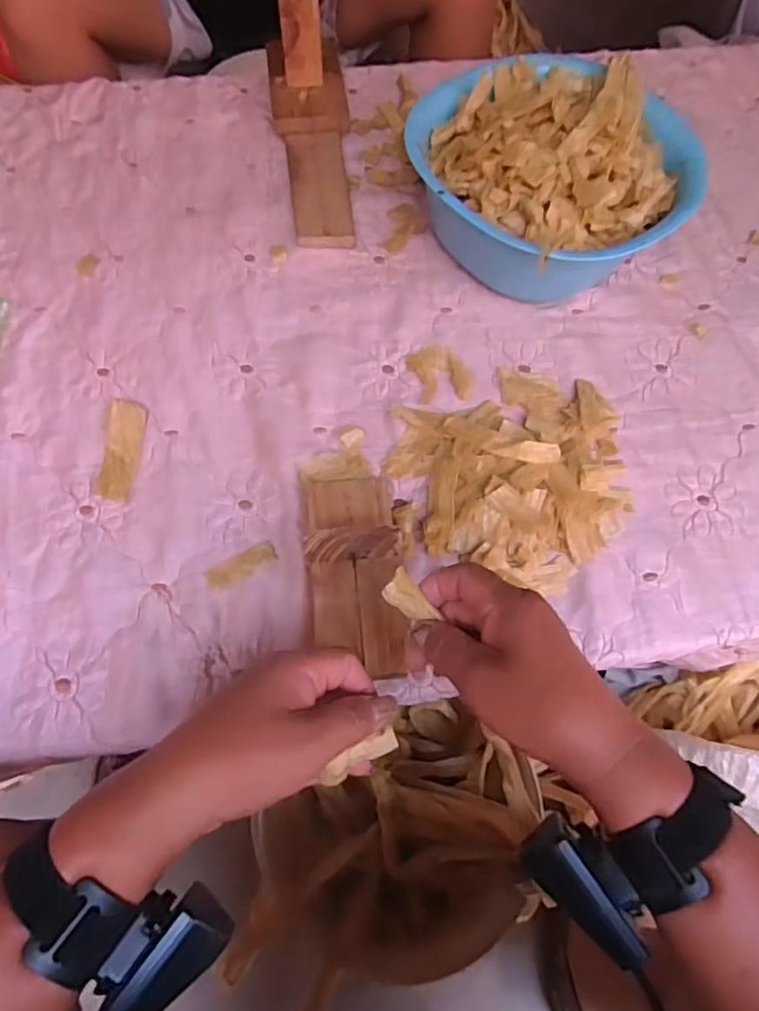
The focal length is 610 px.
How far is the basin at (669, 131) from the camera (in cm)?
63.3
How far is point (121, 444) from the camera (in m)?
0.534
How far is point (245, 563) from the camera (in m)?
0.501
